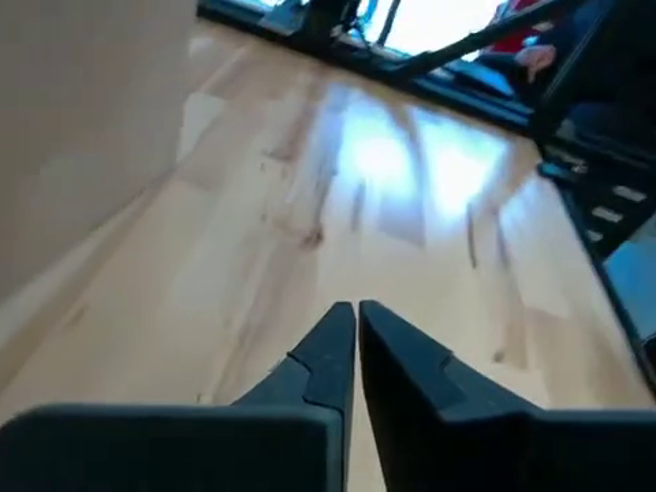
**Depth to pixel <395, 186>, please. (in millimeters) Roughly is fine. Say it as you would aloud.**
Four hundred fifty-eight millimetres

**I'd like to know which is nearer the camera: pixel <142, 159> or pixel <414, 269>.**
Pixel <142, 159>

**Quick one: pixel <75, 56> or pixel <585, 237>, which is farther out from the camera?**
Pixel <585, 237>

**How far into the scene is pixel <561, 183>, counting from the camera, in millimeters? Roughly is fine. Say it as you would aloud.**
Five hundred ninety-six millimetres

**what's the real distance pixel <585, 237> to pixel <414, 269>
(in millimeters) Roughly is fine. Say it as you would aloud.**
Two hundred fifty-three millimetres

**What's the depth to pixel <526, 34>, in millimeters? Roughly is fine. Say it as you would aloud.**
Six hundred thirty-four millimetres

